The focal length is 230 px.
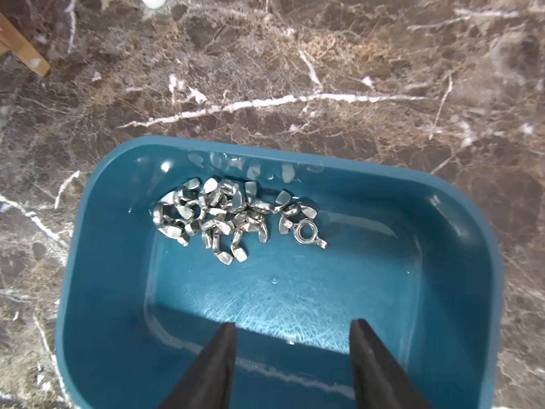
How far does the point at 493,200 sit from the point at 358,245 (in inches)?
4.20

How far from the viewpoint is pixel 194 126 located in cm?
21.9

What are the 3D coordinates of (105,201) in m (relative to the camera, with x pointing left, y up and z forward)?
(0.112, 0.002, 0.163)

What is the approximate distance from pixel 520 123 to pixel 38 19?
47.2cm

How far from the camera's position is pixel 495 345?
0.336 feet

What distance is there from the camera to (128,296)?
0.192m

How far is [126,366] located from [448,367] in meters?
0.215

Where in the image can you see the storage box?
(69, 283)

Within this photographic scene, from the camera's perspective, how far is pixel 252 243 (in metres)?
0.197

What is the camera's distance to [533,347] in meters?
0.151

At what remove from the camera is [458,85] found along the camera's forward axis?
0.572ft

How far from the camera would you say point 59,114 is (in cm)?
25.1

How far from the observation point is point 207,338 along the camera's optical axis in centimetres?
19.7

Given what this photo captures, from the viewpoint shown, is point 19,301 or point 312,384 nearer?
point 312,384

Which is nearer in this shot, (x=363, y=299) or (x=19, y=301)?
(x=363, y=299)

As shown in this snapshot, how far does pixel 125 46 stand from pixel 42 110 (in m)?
0.109

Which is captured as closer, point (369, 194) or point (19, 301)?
point (369, 194)

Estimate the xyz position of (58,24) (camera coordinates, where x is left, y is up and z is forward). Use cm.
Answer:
(22.5, 17.8, 26.0)
